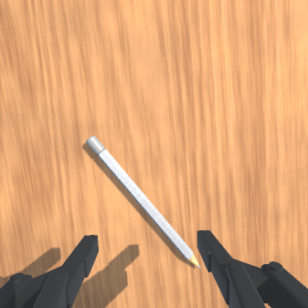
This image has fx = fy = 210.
Query: Given the gripper's current pointing direction, how far ahead of the fingertips is the pencil at column 141, row 198 (cm)? Digits only.
Result: 5
Query: Lining up with the pencil at column 141, row 198 — what's the left/right and up/down move for the gripper (cm)? Digits only. Count right and down as positive.
Result: (0, -1)
